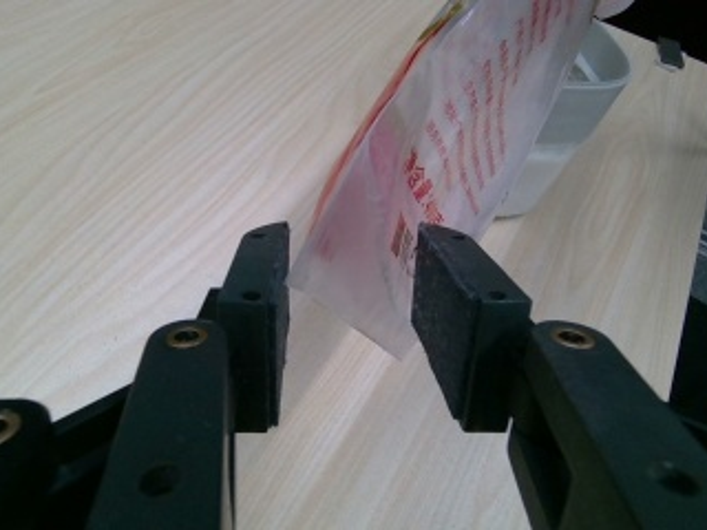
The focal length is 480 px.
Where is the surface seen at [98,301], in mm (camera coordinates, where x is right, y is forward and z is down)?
(-131, 238, 19)

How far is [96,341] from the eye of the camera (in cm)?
22.6

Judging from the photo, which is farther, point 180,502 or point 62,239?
point 62,239

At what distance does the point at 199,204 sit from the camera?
11.16 inches

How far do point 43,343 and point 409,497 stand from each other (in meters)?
0.187

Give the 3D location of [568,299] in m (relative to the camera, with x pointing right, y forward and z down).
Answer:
(0.127, 0.291, 0.020)

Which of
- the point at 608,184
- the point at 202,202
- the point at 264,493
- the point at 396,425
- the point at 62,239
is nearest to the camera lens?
the point at 264,493

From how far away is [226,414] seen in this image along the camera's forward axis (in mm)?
60

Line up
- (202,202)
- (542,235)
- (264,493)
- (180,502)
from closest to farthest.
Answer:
(180,502) < (264,493) < (202,202) < (542,235)

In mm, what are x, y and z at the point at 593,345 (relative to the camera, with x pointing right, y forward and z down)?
(37, 76, 12)

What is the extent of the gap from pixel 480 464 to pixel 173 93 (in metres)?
0.305

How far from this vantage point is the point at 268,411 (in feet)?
0.277

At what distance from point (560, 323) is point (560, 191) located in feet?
0.955

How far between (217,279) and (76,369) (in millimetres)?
81

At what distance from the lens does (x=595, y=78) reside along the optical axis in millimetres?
270

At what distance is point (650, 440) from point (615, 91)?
226mm

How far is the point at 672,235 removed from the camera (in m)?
0.338

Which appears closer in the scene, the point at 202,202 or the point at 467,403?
the point at 467,403

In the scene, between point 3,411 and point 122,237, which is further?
point 122,237

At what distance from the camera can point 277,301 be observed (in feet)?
0.277

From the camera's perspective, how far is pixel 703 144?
0.404 meters

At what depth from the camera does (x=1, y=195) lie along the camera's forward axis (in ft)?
0.860

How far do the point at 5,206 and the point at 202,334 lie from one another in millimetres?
258
